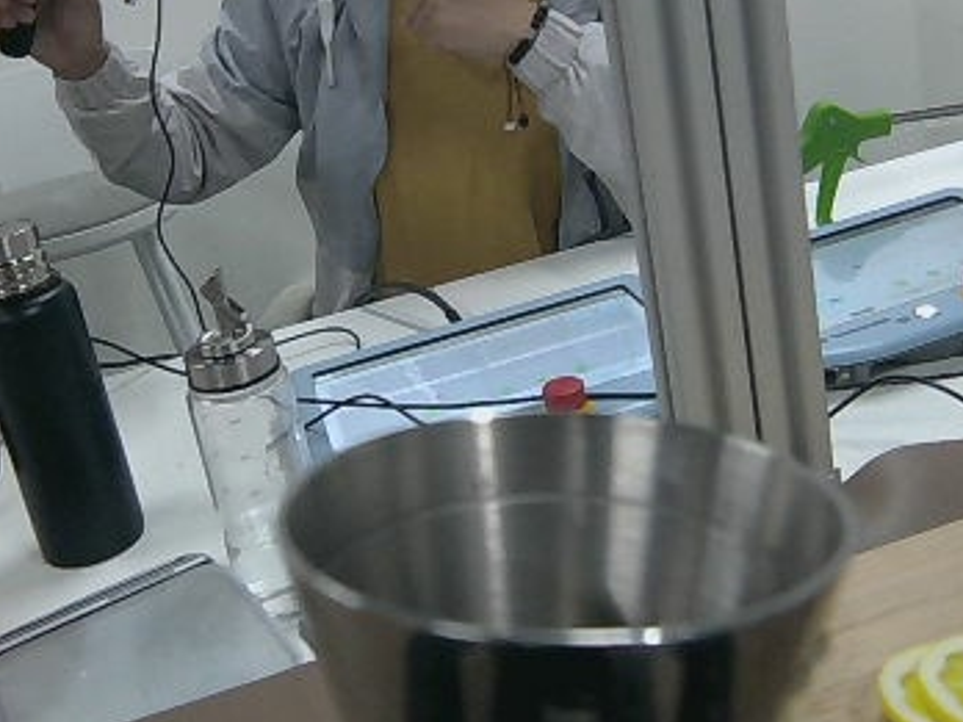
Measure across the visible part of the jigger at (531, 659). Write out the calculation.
Real size ≈ 7.4 cm
Endpoints: (319, 659), (798, 659)
Size in the image = 798 − 319 = 479 px
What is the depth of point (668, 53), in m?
0.47
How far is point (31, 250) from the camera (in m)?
0.82
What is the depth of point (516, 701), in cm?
17.4
